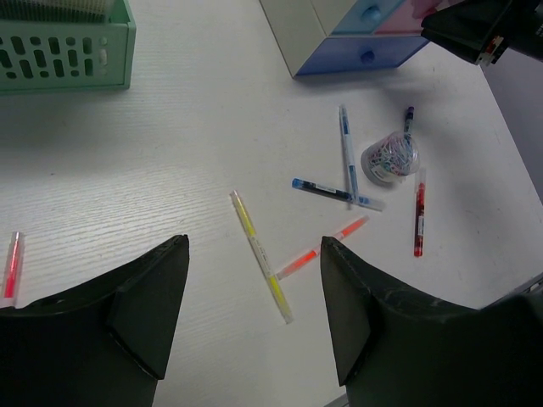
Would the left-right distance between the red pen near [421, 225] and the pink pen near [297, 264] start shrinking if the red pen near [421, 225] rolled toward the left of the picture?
Yes.

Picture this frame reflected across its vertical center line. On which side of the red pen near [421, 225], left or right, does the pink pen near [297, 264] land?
Right.

